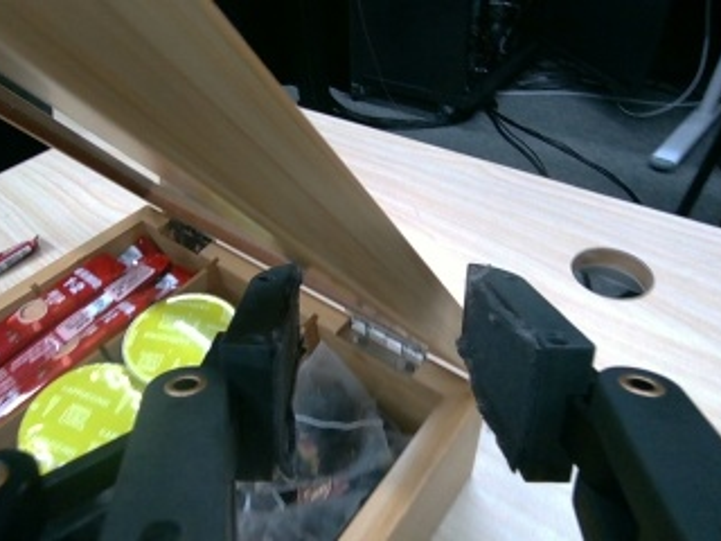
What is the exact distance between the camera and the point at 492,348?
0.277 ft

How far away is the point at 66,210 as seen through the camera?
435 millimetres

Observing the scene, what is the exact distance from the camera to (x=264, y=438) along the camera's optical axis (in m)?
0.07

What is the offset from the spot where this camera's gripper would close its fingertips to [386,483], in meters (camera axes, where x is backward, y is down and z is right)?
(-0.053, 0.065, 0.005)

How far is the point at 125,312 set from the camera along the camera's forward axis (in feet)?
0.74

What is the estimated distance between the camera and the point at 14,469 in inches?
2.05

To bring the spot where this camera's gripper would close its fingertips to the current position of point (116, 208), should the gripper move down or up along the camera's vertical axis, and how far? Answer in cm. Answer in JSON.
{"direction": "up", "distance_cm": 6.2}

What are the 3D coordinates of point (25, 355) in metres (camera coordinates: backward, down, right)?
(-0.225, 0.040, -0.160)

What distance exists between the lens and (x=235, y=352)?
0.206ft

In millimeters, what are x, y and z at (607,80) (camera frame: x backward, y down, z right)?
(-1718, -658, 850)

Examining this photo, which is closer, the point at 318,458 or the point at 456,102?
the point at 318,458

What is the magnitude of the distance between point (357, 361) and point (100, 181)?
0.38m

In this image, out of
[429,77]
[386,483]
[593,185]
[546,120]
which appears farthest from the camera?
[546,120]

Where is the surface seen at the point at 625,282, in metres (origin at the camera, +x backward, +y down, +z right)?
(-0.334, 0.008, 0.177)

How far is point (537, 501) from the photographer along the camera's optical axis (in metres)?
0.23

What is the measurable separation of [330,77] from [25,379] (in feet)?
5.58

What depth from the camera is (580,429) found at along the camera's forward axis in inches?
2.80

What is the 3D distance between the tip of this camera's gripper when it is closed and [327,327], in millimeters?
107

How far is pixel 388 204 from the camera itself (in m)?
0.41

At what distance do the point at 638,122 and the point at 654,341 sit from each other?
175.0cm

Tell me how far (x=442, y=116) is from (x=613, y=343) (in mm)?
1646

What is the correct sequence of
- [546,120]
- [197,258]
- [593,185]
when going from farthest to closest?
1. [546,120]
2. [593,185]
3. [197,258]

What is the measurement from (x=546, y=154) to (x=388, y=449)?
1631 mm

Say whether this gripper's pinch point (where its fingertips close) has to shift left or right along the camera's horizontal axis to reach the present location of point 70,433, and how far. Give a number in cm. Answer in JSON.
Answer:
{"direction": "left", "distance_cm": 11.9}

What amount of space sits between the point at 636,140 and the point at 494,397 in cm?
186.4

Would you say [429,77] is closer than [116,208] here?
No

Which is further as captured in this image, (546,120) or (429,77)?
(546,120)
